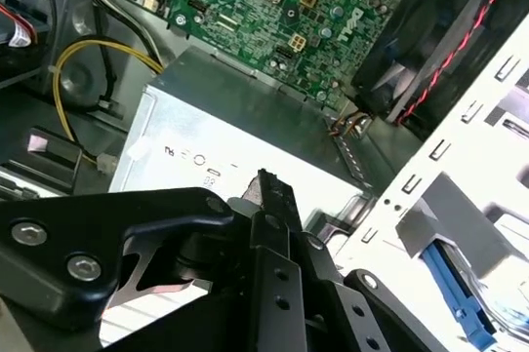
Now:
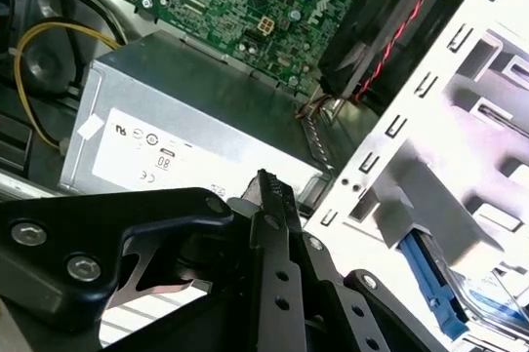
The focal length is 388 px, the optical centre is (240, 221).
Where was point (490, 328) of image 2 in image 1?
[517, 339]
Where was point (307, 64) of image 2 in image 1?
[336, 80]
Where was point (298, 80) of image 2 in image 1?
[326, 95]
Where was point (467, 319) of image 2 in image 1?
[494, 330]
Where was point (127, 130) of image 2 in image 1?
[175, 151]
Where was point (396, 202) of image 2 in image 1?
[418, 213]
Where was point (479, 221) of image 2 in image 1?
[503, 233]
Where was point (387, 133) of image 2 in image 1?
[431, 156]
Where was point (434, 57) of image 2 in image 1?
[481, 86]
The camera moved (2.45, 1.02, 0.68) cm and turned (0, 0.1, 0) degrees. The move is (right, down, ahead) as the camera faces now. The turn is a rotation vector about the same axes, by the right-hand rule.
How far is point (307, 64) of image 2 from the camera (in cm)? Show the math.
Same point in image 1: (336, 80)
Lens distortion: small
Corrected for the turn = (336, 80) rotated by (0, -0.1, 0) degrees = (335, 80)
Parallax in x = 335 - 307 = 28 px
Pixels from centre = 335 - 240 = 95 px
Depth = (focal length * move right - pixels from centre * move ahead) / parallax = (388 * 2.45 - 95 * 0.68) / 28 = (950.6 - 64.6) / 28 = 886 / 28 = 31.6 cm
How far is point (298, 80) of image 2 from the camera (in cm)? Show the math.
Same point in image 1: (326, 95)
Lens distortion: small
Corrected for the turn = (326, 95) rotated by (0, -0.1, 0) degrees = (325, 95)
Parallax in x = 325 - 298 = 27 px
Pixels from centre = 325 - 240 = 85 px
Depth = (focal length * move right - pixels from centre * move ahead) / parallax = (388 * 2.45 - 85 * 0.68) / 27 = (950.6 - 57.8) / 27 = 892.8 / 27 = 33.1 cm
